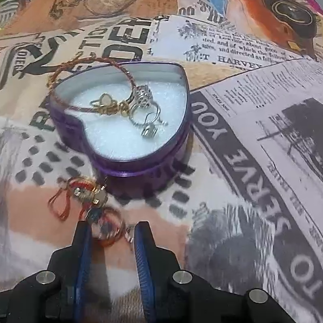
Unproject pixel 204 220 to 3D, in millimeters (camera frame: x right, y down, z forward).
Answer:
(25, 33, 139)

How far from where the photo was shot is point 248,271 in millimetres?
119

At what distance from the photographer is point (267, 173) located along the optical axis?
0.515ft

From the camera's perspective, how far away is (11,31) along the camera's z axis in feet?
1.443

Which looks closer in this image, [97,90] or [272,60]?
[97,90]

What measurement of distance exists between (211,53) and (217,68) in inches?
1.01

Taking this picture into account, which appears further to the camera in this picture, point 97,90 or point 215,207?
point 97,90

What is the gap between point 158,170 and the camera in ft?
0.456

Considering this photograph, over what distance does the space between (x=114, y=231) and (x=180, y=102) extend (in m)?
0.089

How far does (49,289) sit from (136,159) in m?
0.079

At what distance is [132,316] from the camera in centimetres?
9.6

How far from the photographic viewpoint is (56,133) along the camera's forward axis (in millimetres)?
180

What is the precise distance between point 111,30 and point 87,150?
18.4cm

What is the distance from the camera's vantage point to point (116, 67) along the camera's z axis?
0.179 metres

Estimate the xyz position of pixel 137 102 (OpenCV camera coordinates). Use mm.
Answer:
(-16, -41, 167)

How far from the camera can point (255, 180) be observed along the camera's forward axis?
154 millimetres

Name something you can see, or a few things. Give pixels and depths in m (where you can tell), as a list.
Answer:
- purple heart-shaped tin (123, 119): 0.158 m
- ring (110, 224)
- braided red-and-gold bracelet (92, 71)

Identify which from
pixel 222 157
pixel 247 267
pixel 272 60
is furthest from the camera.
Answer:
pixel 272 60
